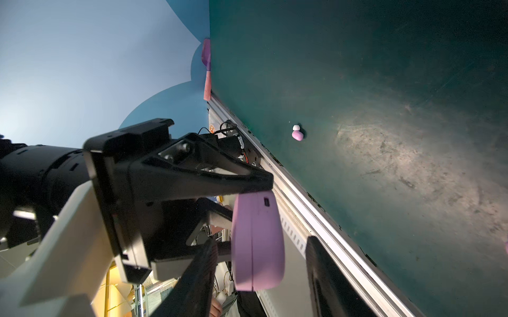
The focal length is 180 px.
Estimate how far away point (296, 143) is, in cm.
33.2
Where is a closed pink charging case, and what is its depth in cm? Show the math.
Pixel: (257, 244)
Edges: (231, 242), (283, 239)
Size in pixels = sqrt((283 - 231)**2 + (242 - 239)**2) = 52 px
Actual size ~ 2.8 cm
Depth = focal length * actual size / size in pixels = 180 * 2.8 / 52 = 9.7 cm
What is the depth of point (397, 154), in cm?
19.8
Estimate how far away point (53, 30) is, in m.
0.45
